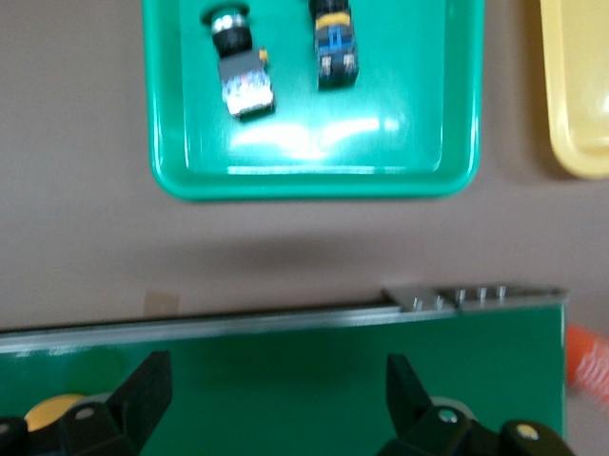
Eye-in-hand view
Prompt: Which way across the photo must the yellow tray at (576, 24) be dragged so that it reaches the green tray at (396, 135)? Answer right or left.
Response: left

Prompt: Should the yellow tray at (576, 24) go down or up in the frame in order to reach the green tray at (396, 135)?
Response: down

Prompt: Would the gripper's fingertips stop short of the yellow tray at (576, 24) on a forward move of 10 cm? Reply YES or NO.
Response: YES

